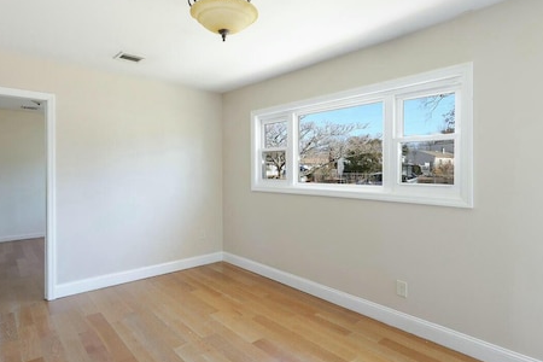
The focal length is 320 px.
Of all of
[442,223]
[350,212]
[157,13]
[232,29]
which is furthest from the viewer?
[350,212]

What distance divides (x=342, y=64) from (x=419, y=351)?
2.51 meters

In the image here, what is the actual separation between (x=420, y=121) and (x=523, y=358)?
1.75 meters

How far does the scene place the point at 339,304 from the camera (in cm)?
324

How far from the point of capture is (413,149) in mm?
2822

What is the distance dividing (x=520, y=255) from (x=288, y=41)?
2293 mm

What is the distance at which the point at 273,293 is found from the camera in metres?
3.49

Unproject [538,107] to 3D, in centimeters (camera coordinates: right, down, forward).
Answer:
(165, -47, 213)

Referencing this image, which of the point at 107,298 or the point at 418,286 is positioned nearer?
the point at 418,286

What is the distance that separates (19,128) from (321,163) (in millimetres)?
5964

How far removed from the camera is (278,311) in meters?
3.07

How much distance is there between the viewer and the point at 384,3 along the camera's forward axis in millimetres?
2156

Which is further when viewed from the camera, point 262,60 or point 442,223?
point 262,60

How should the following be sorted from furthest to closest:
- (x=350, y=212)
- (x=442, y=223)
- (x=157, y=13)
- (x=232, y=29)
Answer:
(x=350, y=212) → (x=442, y=223) → (x=157, y=13) → (x=232, y=29)

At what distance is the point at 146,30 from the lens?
2.43m

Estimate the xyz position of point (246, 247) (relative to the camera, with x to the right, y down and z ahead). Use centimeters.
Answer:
(-36, 89, 428)

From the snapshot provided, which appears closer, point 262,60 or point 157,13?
point 157,13

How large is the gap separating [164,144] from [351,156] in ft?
7.57

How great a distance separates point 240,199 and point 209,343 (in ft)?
6.97

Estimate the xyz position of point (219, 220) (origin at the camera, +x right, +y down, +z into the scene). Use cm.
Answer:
(-80, 57, 463)

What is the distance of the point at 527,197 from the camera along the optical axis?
2201mm

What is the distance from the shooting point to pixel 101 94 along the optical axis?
134 inches

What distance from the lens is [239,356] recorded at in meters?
2.33
